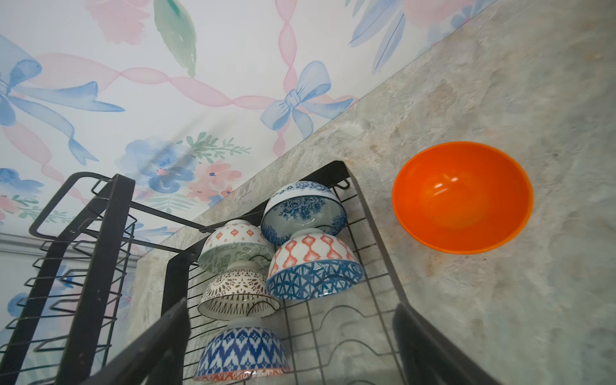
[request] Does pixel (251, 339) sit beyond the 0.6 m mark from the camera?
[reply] nope
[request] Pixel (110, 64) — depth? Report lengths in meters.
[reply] about 0.298 m
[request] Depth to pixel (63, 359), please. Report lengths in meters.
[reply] about 0.147 m
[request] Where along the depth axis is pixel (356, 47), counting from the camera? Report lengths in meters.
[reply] about 0.347 m
